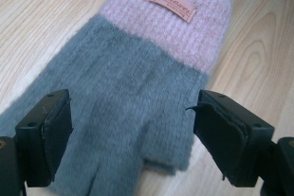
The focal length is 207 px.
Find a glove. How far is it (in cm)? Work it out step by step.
Pixel: (132, 98)
Edge pixels: (74, 35), (191, 142)
Span in pixels = √((191 - 74)² + (142 - 35)²) = 159 px
Real span ≈ 11.8 cm
Depth = focal length × real span / span in pixels = 207 × 11.8 / 159 = 15.4 cm
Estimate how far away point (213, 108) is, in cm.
8.9
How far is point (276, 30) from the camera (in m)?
0.184
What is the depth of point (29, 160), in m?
0.072
